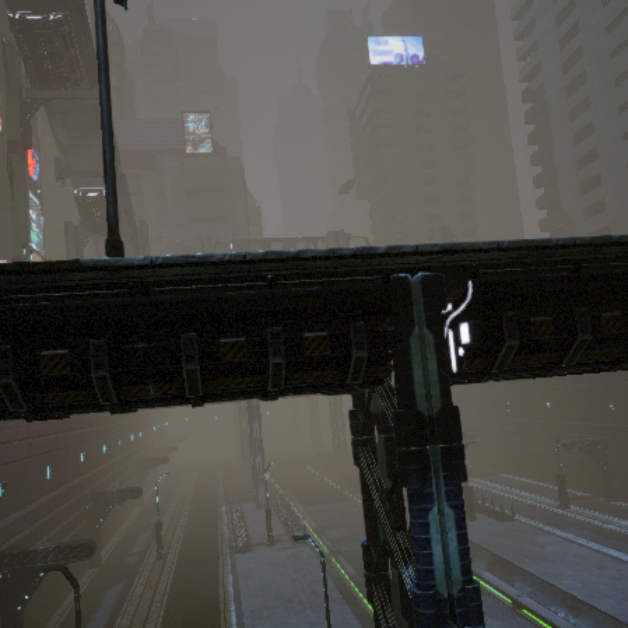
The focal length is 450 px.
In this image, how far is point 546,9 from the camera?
64.0 m

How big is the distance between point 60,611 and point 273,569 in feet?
38.2

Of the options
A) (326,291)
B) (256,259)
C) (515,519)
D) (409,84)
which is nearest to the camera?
(256,259)

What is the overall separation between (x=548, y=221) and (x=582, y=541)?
151 feet

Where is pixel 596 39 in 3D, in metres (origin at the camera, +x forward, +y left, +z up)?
(56.65, -30.28, 29.31)

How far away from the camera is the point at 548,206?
210 ft

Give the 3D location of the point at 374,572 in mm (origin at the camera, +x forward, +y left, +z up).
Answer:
(9447, -1301, -5734)

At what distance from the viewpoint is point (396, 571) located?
9.59 metres

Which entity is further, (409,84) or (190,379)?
(409,84)

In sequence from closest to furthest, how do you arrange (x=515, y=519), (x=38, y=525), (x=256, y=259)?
(x=256, y=259) → (x=38, y=525) → (x=515, y=519)

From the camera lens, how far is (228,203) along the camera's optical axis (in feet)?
229

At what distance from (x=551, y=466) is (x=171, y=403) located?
4472 cm

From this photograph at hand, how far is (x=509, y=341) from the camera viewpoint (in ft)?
25.6

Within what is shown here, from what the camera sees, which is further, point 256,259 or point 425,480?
point 425,480

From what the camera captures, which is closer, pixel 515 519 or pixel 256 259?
pixel 256 259

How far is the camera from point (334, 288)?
7197mm

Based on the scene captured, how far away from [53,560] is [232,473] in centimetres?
4712

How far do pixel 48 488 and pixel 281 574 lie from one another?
45.5ft

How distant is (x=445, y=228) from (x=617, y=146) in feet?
60.0

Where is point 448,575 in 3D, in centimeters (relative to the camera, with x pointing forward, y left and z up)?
(739, -225, -446)

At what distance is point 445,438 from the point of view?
7744 millimetres

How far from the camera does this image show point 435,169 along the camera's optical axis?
80.0m

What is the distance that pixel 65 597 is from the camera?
22.0 m
